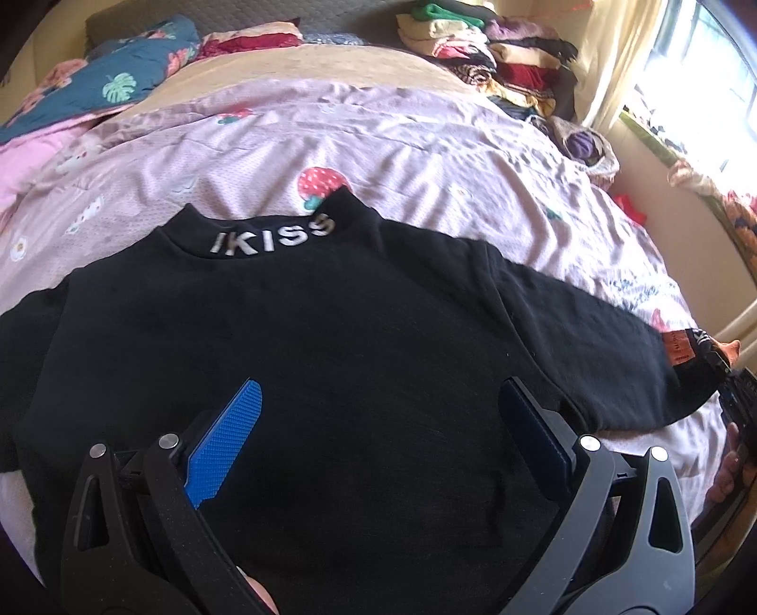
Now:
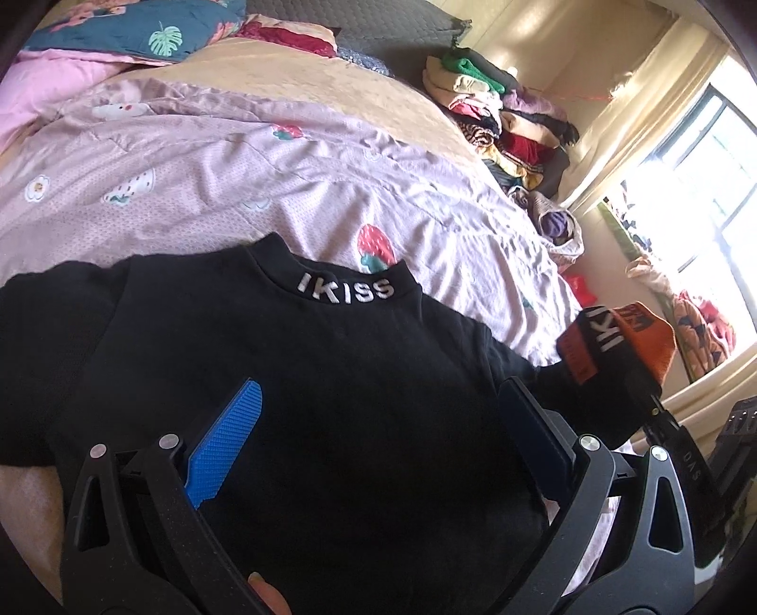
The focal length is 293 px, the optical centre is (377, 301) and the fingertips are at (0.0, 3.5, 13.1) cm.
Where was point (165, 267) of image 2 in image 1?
[97, 270]
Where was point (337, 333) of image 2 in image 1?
[250, 288]
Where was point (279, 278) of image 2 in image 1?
[192, 246]
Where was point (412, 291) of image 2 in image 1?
[359, 218]
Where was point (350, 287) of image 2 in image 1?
[273, 232]
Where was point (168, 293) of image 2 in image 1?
[96, 292]
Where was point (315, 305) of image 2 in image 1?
[228, 263]
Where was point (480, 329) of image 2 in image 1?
[478, 248]
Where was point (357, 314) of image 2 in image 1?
[282, 261]
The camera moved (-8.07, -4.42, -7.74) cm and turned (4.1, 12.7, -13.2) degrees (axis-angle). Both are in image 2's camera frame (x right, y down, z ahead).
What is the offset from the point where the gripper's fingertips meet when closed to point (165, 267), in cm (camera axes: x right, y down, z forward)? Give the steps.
Match in image 1: (97, 270)
Lens distortion: too large to triangulate
Depth ~ 18.0 cm
Right of the camera ~ -16.3 cm
Down from the camera ~ -2.6 cm
From the fingertips = (right, down, depth) - fingertips = (-16.3, -2.6, 18.0) - (0.0, 3.5, 13.1) = (-16.3, -6.1, 4.9) cm
Would the fingertips close on that exact spot? no
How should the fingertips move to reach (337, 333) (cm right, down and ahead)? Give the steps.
Match in image 1: (250, 288)
Lens distortion: small
Corrected for the turn = (250, 288) rotated by (-4.1, -12.7, 13.2) degrees = (170, 268)
Disparity in x = 170 - 337 = -167 px
Pixels from centre = 170 - 377 = -207 px
Depth = (focal length * move right - pixels from centre * move ahead) / disparity = (293 * (-8.07) - (-207) * (-7.74)) / (-167) = (-2364.51 - 1602.18) / (-167) = -3966.69 / (-167) = 23.8 cm
Right of the camera = (x - centre x) * depth / focal length = (337 - 377) * 23.8 / 293 = -3.2 cm
Down from the camera = (y - centre y) * depth / focal length = (333 - 301) * 23.8 / 293 = 2.6 cm
From the fingertips = (right, down, depth) - fingertips = (-3.2, 2.6, 23.8) - (0.0, 3.5, 13.1) = (-3.2, -0.9, 10.7) cm
Would the fingertips close on that exact spot? no
